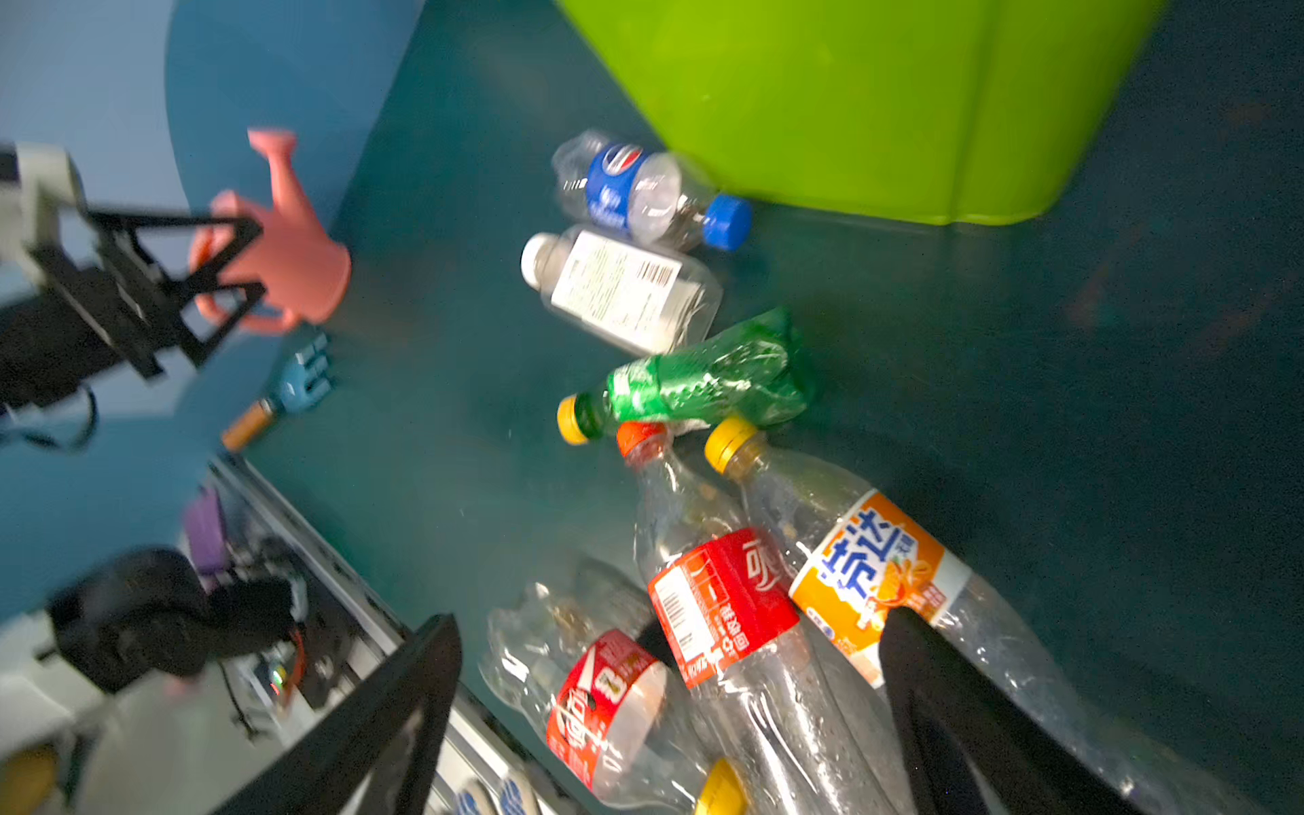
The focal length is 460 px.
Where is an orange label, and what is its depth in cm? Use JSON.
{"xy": [880, 564], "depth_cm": 17.7}
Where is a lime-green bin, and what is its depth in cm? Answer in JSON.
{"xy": [926, 111], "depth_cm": 18.7}
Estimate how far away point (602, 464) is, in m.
0.320
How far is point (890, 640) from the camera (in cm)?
9.2
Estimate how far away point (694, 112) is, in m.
0.253
